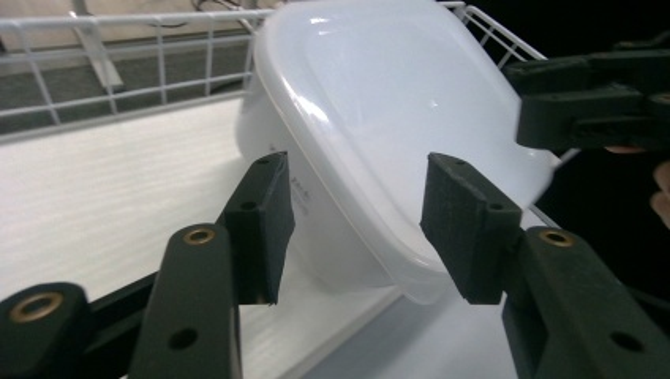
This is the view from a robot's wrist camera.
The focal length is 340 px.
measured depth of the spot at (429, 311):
393 mm
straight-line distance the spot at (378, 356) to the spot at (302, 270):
115 mm
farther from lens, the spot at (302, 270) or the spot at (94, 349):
the spot at (302, 270)
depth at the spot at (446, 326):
389 mm
